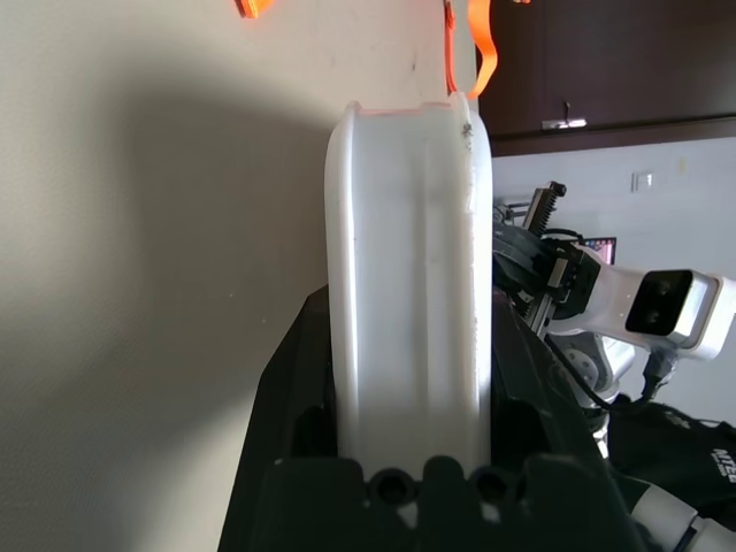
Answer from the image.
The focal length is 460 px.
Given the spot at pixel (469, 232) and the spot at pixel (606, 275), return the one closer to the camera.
spot at pixel (469, 232)
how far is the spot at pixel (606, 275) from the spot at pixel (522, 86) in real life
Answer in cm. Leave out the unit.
197.9
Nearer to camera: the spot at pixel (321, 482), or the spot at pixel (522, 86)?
spot at pixel (321, 482)
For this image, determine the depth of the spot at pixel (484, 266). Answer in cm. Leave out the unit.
8.1
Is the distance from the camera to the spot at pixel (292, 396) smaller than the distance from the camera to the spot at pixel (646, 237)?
Yes.
